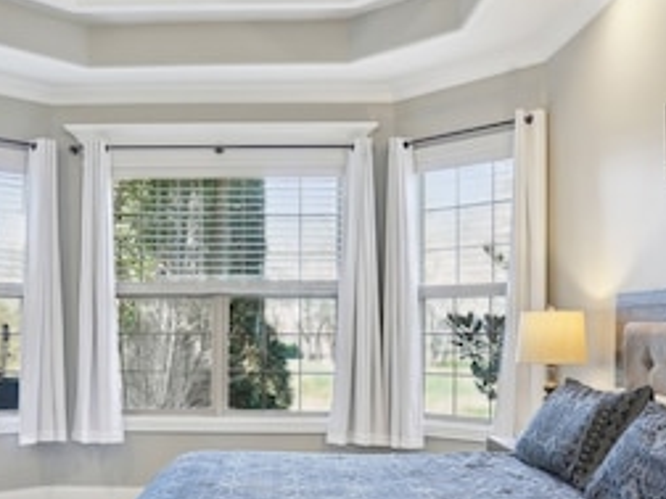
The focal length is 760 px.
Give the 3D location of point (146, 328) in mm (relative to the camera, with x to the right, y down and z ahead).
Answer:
(-1253, 530, 4876)

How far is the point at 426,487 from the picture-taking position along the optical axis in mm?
2602

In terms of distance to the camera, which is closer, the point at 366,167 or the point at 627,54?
the point at 627,54

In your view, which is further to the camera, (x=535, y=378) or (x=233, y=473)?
(x=535, y=378)

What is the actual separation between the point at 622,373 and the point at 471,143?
1.76 m

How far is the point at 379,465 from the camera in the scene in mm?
2954

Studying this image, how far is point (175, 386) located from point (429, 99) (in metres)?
2.43

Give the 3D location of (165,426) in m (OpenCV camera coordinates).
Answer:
(-1.10, 1.15, 4.71)

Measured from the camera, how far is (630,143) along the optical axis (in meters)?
3.61

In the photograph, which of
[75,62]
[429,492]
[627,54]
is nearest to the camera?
[429,492]

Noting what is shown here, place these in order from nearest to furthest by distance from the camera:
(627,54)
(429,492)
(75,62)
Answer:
(429,492) → (627,54) → (75,62)

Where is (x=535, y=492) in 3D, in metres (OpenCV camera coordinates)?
(0.65, 0.81, 2.55)

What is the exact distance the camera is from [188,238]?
495cm

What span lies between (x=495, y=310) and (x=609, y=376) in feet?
3.42

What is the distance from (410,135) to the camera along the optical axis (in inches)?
197

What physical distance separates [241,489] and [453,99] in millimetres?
3141

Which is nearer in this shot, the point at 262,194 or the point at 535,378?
the point at 535,378

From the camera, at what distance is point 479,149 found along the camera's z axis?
15.4ft

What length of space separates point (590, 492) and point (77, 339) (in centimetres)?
327

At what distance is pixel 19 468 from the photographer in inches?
175

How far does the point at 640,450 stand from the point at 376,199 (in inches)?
116

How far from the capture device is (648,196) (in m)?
3.44

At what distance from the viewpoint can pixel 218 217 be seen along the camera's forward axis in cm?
499
